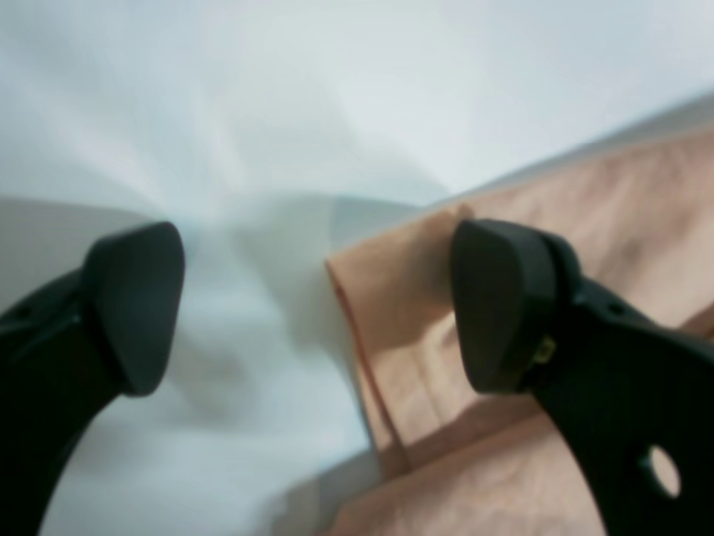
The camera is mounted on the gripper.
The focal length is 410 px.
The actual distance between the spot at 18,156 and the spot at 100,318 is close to 8.9 centimetres.
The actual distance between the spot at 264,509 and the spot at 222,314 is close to 7.0 centimetres.
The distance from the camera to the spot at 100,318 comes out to 6.7 centimetres.
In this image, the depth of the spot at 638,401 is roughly 6.3 centimetres.
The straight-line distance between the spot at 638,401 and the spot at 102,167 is 14.1 centimetres.
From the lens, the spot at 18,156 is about 11.6 centimetres away.
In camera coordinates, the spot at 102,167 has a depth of 11.8 centimetres.
